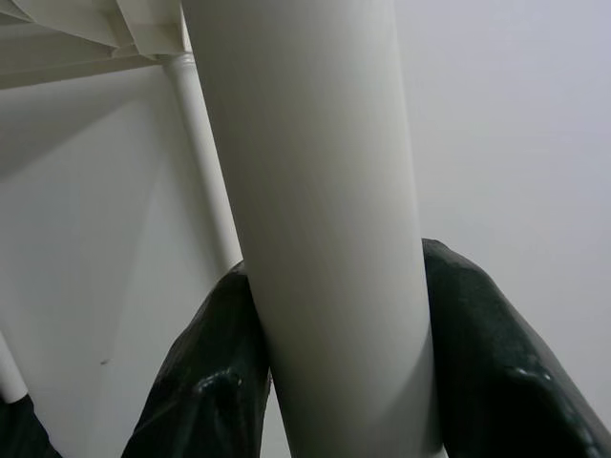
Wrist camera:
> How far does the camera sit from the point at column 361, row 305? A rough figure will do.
6 cm
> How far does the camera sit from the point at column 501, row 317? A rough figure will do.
6 cm
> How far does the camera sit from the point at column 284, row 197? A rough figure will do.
6 cm
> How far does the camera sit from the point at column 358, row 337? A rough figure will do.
6 cm
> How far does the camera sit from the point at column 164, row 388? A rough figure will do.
6 cm
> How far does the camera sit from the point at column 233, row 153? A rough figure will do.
6 cm
